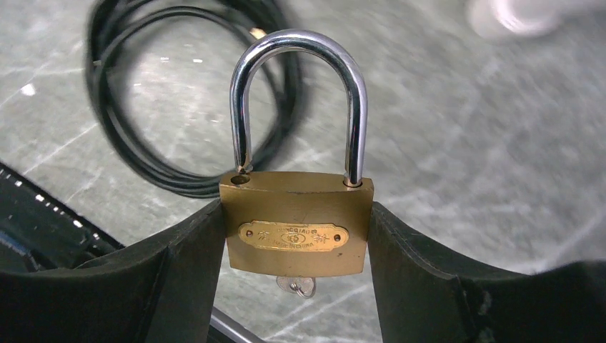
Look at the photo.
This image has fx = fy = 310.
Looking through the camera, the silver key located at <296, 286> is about 184 millimeters away.
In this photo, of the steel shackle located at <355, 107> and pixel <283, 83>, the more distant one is pixel <283, 83>.
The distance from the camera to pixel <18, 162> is 260 millimeters.
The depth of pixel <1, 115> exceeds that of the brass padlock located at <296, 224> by 112 millimeters.
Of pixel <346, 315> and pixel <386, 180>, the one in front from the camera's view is pixel <386, 180>.
